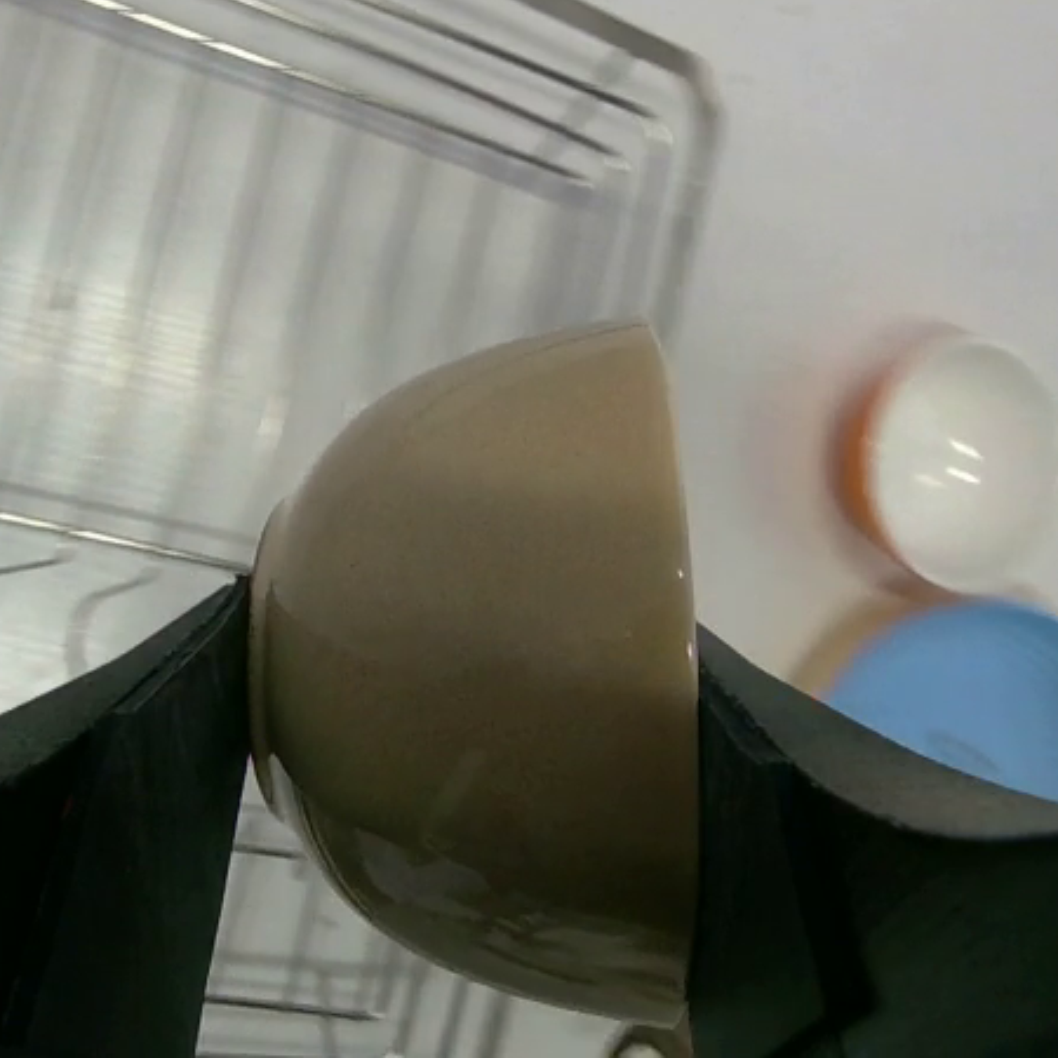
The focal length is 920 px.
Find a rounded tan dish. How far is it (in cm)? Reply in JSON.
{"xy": [473, 617], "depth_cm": 11.2}
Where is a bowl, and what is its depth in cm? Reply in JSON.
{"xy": [990, 687], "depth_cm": 47.1}
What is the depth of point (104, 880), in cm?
8.9
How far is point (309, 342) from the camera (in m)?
0.389
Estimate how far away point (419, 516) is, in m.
0.119
